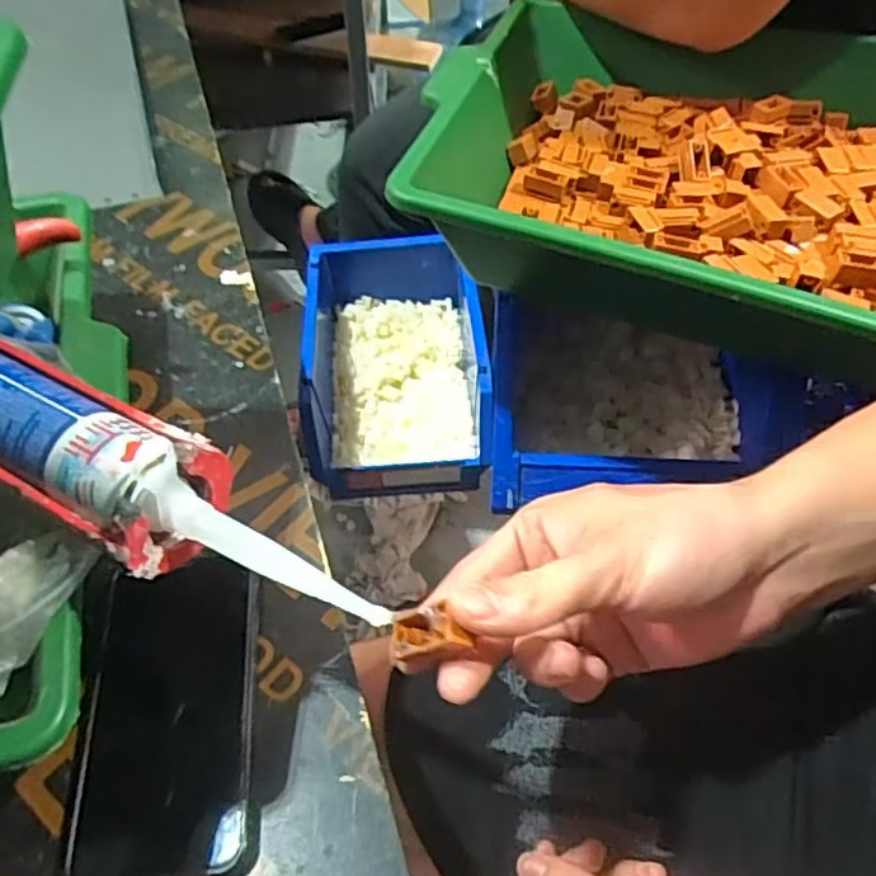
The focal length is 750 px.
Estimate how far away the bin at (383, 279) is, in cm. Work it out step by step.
Opposite edges: (395, 239), (395, 495)
Real size ~ 23.2 cm
Size in the image = 495 - 239 = 256 px
Depth = focal length * real size / size in the image = 750 * 23.2 / 256 = 68.0 cm
